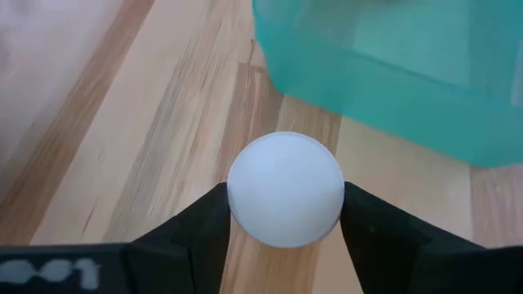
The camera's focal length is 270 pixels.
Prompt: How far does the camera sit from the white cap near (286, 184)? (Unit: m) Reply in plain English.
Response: The z-distance from the camera to the white cap near (286, 184) is 0.097 m.

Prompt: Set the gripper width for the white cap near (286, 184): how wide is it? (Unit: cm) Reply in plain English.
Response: From the image, the width of the white cap near (286, 184) is estimated at 4.3 cm.

